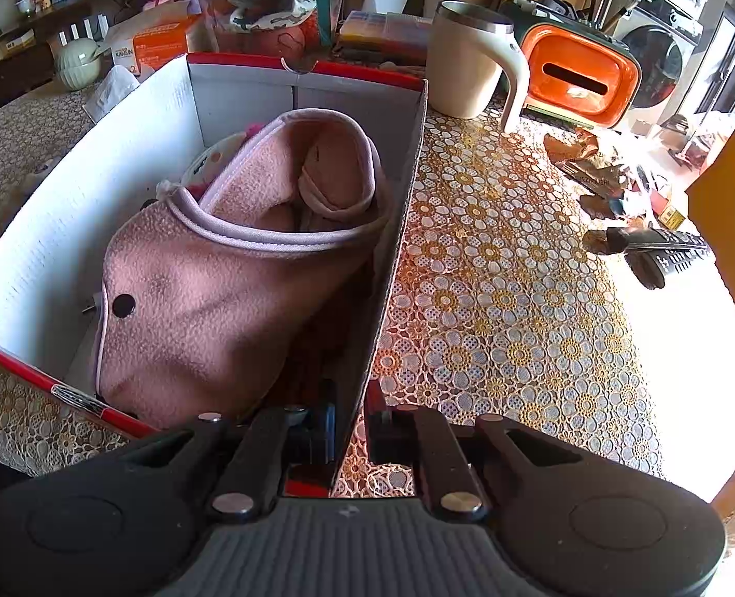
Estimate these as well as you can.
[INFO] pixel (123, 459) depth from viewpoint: 0.059 m.
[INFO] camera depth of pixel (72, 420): 0.193 m.
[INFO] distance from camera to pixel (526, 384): 0.249 m.
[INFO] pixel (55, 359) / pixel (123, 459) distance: 0.197 m.
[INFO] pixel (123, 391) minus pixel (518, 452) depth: 0.072 m.
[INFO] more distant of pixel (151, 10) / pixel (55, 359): Pixel (151, 10).
